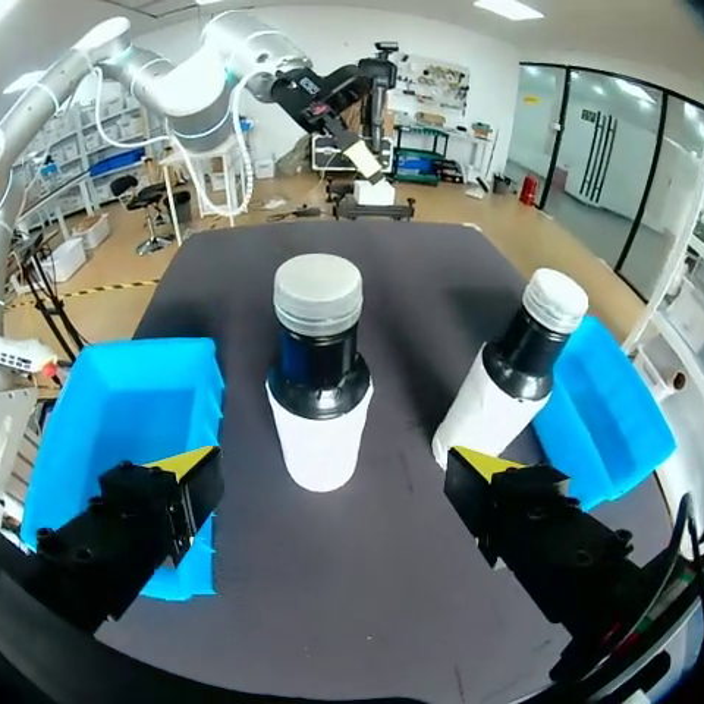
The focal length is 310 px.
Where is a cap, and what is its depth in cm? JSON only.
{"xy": [317, 286], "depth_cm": 13.0}
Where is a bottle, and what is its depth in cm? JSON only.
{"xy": [509, 380], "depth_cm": 18.0}
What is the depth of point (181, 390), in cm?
30.1
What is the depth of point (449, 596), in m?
0.181
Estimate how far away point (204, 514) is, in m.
0.084
